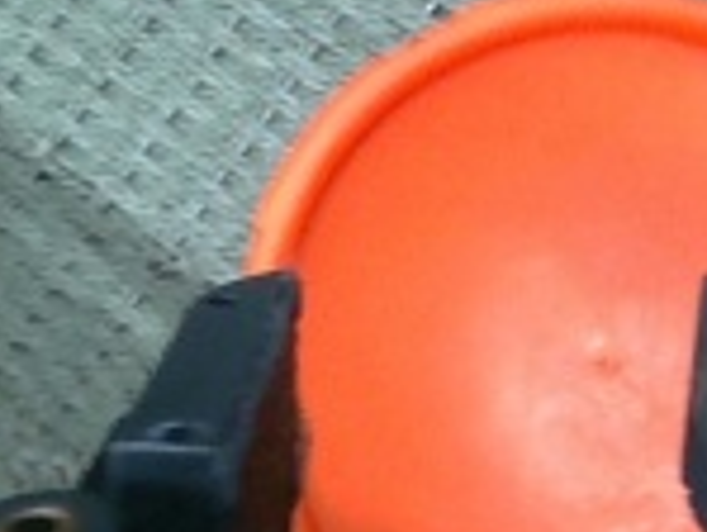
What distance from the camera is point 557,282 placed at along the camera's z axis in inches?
8.73

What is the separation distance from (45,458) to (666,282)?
154 mm

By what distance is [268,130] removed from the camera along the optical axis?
27.5 centimetres

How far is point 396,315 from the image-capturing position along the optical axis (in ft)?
0.75

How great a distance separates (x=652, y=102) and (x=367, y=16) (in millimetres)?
86

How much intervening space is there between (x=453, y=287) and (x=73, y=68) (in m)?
0.14

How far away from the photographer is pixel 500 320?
0.22 m

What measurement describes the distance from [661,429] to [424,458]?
5.0 centimetres

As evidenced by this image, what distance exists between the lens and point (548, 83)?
8.99 inches

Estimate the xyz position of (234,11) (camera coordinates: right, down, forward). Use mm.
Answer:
(-32, -70, 288)

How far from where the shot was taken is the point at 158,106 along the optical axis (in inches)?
11.34

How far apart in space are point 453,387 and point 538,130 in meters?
0.06

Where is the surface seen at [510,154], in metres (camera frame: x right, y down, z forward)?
(0.035, -0.025, 0.229)

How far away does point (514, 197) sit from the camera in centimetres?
22.7

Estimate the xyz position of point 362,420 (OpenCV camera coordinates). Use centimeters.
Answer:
(0.2, 3.3, 22.3)

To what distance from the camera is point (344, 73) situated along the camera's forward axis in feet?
0.89

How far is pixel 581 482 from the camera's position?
0.689 feet

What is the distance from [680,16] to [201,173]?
129mm
